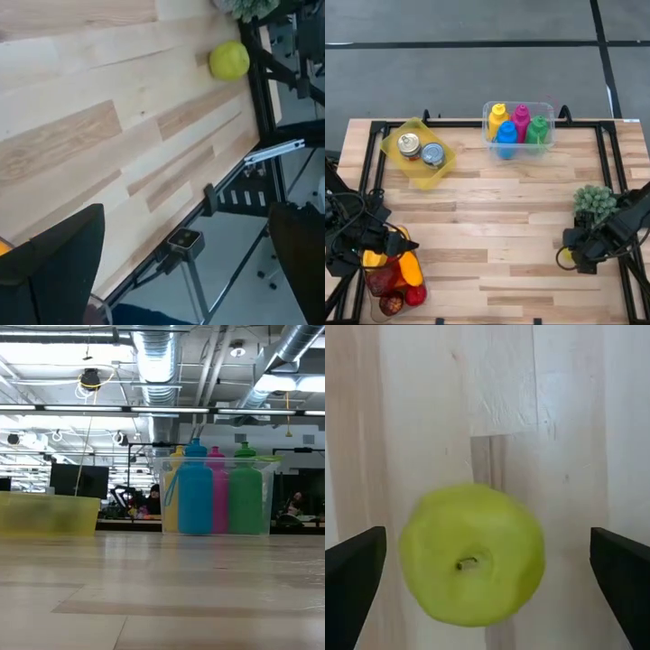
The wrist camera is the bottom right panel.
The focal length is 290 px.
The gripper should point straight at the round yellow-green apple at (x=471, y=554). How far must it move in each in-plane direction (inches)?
Left: 0.2 inches, down: 0.6 inches
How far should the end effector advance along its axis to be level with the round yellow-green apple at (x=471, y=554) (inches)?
Around 0.5 inches
